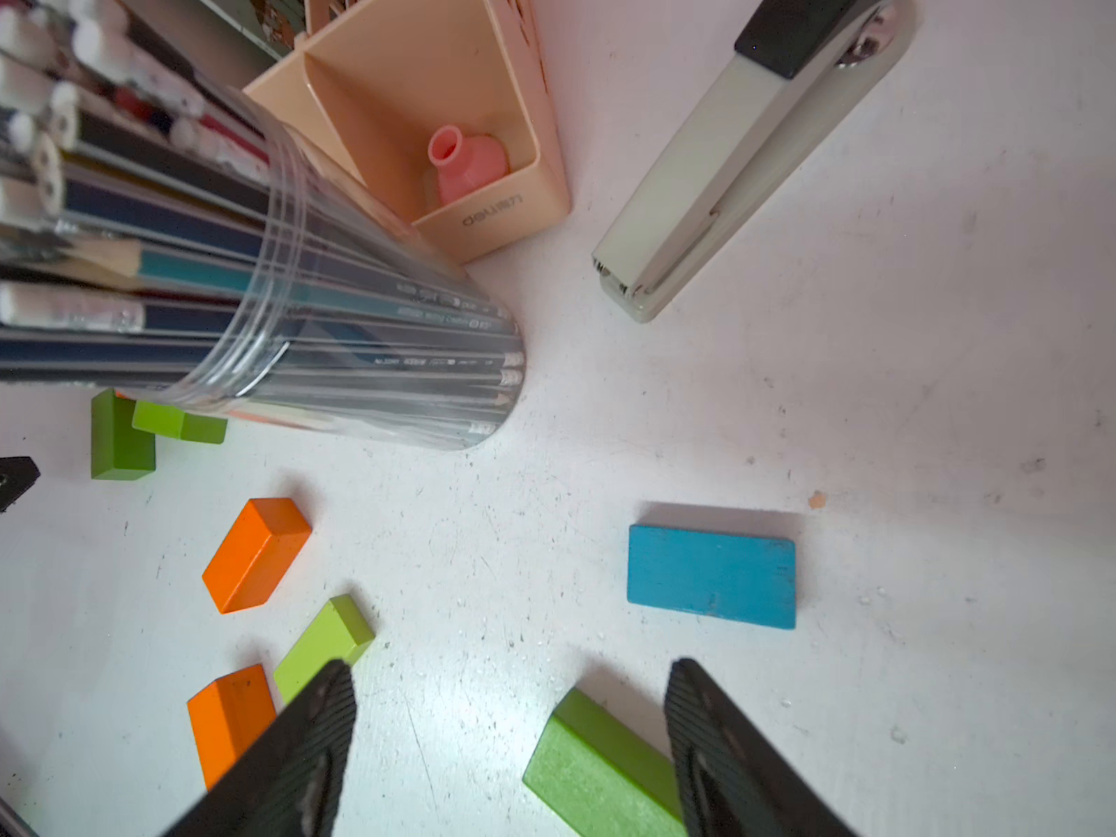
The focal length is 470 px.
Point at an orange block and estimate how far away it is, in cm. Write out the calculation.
Location: (269, 533)
Edge pixels: (226, 537), (284, 573)
Span in pixels = √((284 − 226)² + (573 − 537)²) = 68 px
Real span ≈ 3.8 cm
Depth = focal length × real span ÷ span in pixels = 470 × 3.8 ÷ 68 = 26.3 cm
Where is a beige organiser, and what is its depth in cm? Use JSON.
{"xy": [409, 68], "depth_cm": 21.4}
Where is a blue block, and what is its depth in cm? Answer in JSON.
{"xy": [725, 577], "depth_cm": 18.2}
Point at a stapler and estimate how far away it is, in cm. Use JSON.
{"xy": [818, 50], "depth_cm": 15.8}
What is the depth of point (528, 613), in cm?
22.7
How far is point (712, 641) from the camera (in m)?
0.19
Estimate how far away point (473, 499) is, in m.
0.25
